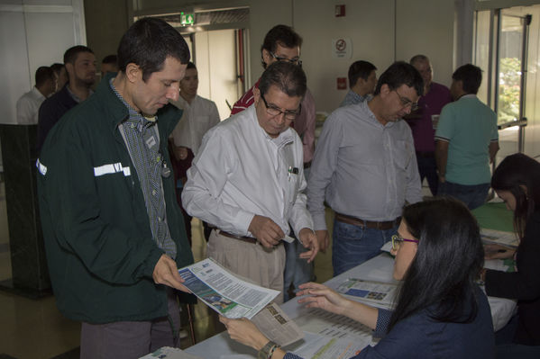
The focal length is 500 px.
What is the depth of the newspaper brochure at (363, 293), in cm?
220.1
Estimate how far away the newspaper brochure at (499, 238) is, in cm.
288.1
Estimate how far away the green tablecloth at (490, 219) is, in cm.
336.1
